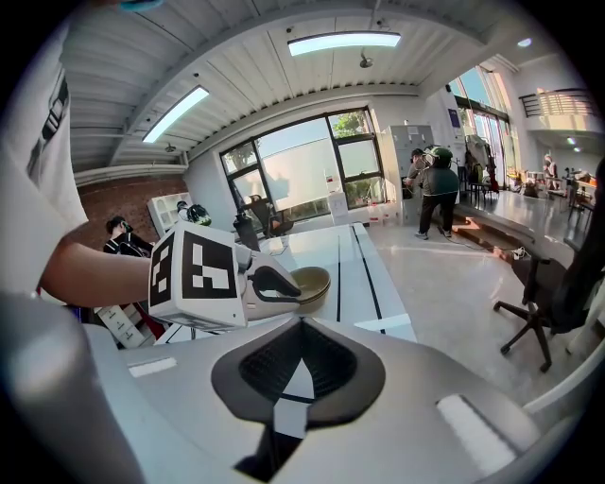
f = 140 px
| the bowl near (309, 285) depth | 0.34 m |
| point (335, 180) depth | 2.45 m |
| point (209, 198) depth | 3.12 m |
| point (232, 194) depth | 3.32 m |
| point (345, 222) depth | 2.67 m |
